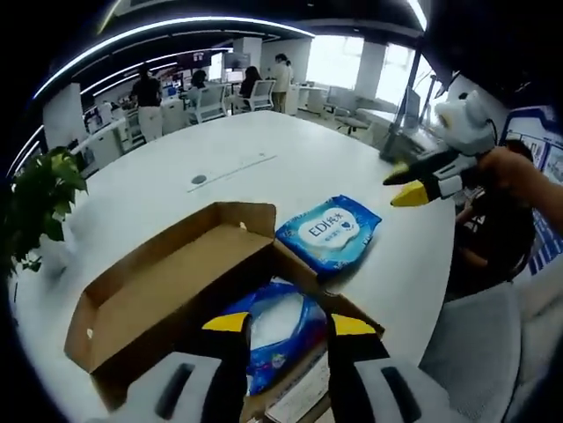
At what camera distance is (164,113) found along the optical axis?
5.794 feet

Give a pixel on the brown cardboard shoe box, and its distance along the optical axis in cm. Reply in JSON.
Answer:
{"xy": [167, 295], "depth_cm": 15.8}

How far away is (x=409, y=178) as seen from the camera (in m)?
0.22

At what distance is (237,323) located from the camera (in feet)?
0.28

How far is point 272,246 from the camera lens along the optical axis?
0.664 ft

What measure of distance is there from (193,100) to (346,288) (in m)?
2.74

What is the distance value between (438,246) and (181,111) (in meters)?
3.09

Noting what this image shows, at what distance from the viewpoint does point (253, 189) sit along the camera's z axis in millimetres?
410

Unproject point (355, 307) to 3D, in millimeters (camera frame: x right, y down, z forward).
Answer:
(63, 75, 160)

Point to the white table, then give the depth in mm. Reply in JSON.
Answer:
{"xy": [176, 185], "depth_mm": 403}

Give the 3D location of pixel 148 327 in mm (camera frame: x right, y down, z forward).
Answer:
(-133, 91, 118)

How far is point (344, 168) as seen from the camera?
52.4 cm

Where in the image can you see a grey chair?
(479, 352)

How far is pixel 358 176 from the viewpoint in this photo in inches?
19.79

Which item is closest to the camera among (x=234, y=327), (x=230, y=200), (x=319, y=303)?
(x=234, y=327)

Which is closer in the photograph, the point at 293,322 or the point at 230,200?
the point at 293,322

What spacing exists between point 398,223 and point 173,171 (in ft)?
2.03

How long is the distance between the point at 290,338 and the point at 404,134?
914 millimetres

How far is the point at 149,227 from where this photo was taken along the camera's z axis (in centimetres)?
30.5

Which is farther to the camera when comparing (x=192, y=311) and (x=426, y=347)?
(x=426, y=347)
